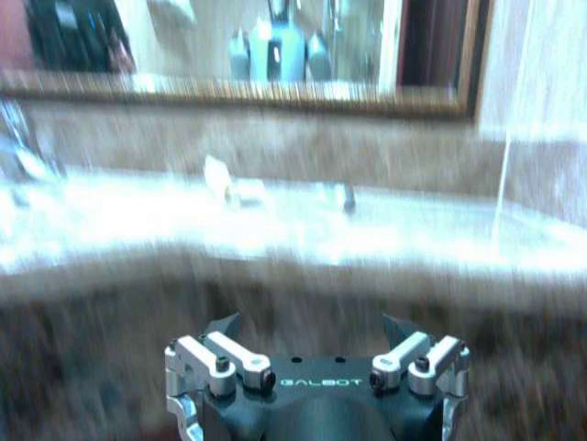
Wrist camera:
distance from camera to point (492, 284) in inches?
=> 12.2 inches
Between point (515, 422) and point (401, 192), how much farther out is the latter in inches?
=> 11.3 inches
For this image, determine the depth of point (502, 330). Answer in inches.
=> 12.6 inches
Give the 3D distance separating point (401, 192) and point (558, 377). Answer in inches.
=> 14.1 inches
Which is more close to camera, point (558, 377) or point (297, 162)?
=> point (558, 377)
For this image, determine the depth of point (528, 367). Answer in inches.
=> 12.9 inches
